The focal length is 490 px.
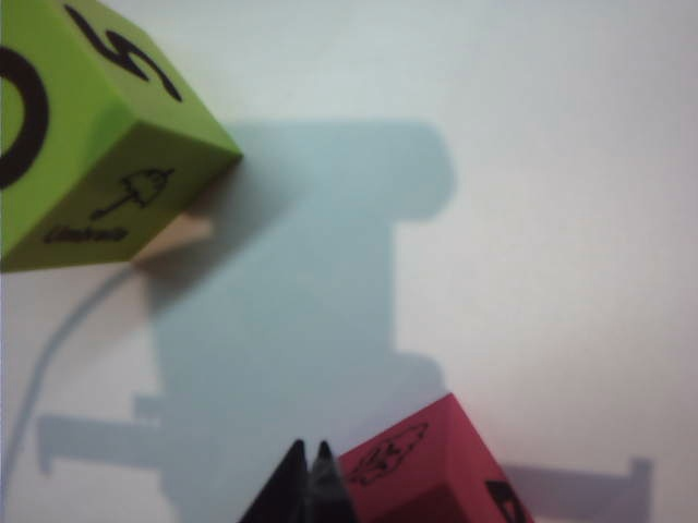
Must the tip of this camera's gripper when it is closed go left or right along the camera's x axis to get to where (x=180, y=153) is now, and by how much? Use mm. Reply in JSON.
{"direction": "left", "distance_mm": 34}

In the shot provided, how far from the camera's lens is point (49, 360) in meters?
0.167

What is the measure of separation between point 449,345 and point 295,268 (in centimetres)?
5.0

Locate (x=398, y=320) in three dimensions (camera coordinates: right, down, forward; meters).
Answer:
(0.012, 0.017, 0.142)

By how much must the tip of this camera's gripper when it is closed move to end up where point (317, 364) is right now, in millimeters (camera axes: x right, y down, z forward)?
(-3, -7, 53)

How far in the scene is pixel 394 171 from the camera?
0.456 ft

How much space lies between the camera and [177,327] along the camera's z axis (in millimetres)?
157

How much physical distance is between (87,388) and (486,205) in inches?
5.53

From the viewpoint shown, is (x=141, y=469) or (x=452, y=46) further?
(x=141, y=469)

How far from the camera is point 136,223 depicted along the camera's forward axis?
0.139 meters

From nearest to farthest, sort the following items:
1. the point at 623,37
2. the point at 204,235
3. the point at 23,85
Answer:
1. the point at 23,85
2. the point at 623,37
3. the point at 204,235

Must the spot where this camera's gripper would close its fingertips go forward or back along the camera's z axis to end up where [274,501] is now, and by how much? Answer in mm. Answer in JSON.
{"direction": "back", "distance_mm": 17}

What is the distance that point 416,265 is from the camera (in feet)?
0.459

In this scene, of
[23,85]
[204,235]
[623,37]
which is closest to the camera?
[23,85]

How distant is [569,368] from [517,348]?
0.014 m

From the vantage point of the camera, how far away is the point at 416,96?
0.448ft

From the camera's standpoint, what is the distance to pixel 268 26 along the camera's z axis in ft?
0.471

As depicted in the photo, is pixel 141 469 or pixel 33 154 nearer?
pixel 33 154

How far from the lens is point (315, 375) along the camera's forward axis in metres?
0.148

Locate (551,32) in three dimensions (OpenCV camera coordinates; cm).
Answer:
(5.0, -6.0, 12.8)

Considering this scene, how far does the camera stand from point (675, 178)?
125 mm

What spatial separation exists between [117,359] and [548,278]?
13.5 centimetres

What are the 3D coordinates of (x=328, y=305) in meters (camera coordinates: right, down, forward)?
(-0.009, 0.013, 0.146)

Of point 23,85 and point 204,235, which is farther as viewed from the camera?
point 204,235

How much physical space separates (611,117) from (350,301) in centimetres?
8.4

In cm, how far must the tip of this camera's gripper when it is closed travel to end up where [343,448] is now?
5.6

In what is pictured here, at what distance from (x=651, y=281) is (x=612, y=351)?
21 millimetres
